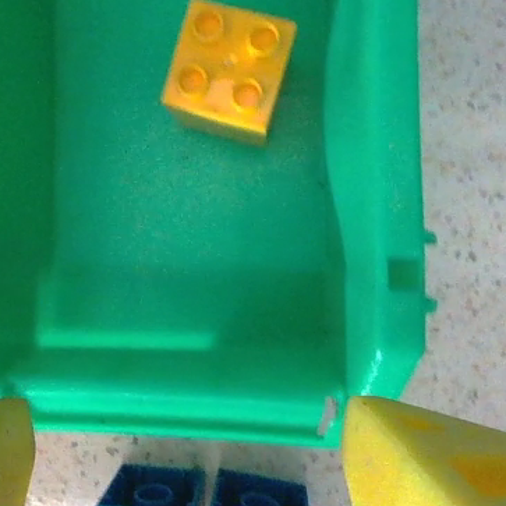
Q1. which vertical way in the frame should the gripper move to line up with the yellow brick @ <230, 56>?
A1. Up.

Q2. When the yellow brick @ <230, 56> is moved to the green container @ <119, 266>, is the motion up or down in the image?
A2. Down.

Q3. The yellow brick @ <230, 56> stays where it is. Does the green container @ <119, 266> need to be moved left or right to reach it?
A3. Right.

Q4. Suppose the gripper extends 0.07 m forward. Do the fingertips end up short of the point level with the green container @ <119, 266>? Write 1 for yes and 0 for no.
A4. 1

